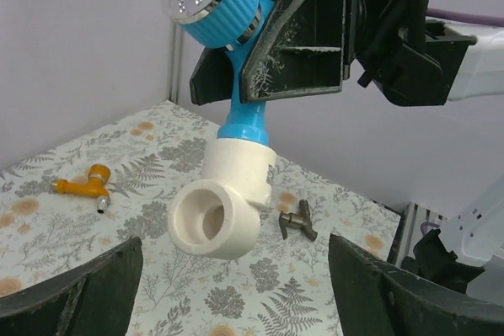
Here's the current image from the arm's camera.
How much do the fingers need to go left or right to get in line with the white fitting at [214, 218]? 0.010 metres left
fingertips to the white fitting at [214, 218], forward component along the tool axis only? 0.015 metres
